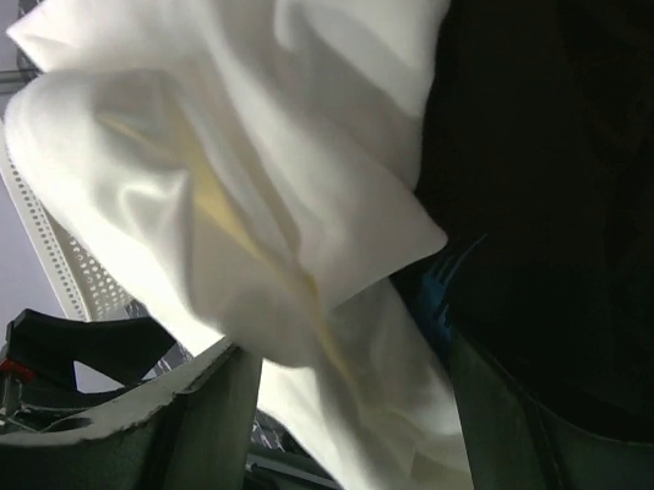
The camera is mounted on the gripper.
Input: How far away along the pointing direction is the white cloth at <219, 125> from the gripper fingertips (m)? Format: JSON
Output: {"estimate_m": 0.023}
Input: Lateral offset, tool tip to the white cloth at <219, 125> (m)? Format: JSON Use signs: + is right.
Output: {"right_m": -0.033}
